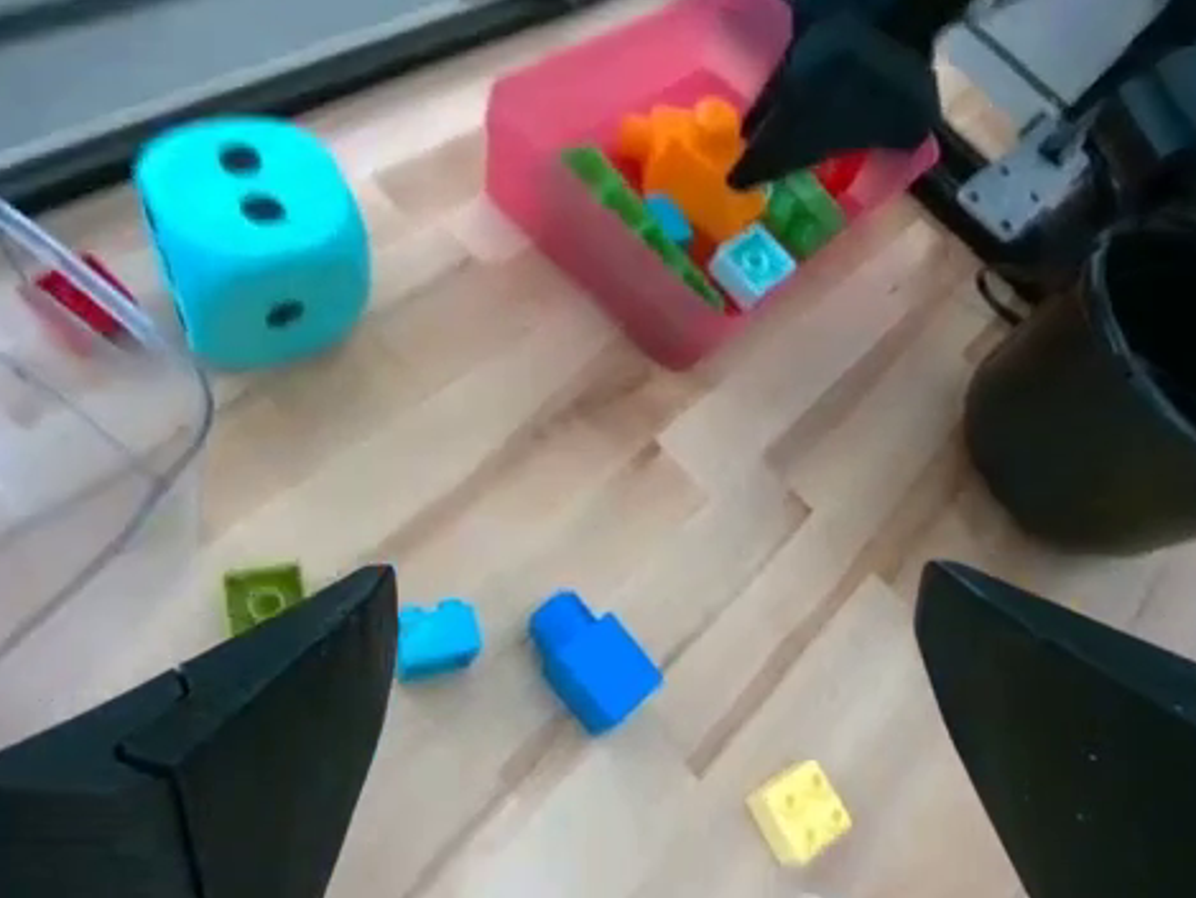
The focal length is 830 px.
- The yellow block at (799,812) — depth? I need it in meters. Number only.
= 0.354
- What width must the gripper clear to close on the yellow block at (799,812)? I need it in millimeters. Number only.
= 37
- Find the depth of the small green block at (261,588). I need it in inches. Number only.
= 12.9
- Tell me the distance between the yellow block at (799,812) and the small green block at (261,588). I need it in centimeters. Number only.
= 24.5
